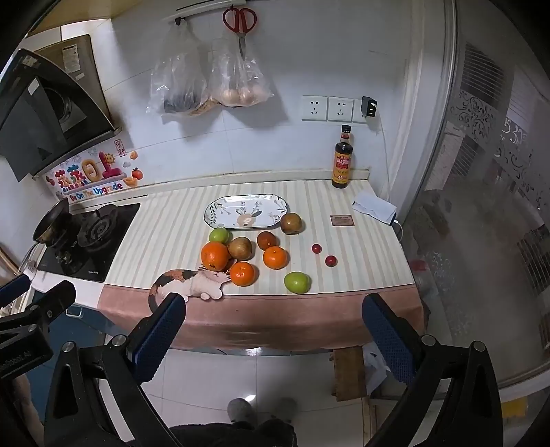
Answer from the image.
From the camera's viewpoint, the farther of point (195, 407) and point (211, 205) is point (195, 407).
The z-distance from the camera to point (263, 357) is 1048 mm.
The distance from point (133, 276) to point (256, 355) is 813 mm.
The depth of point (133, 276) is 556 mm.
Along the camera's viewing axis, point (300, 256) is 577 mm out.
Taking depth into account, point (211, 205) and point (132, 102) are 496 mm apart.
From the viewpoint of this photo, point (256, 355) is 1054 mm away.
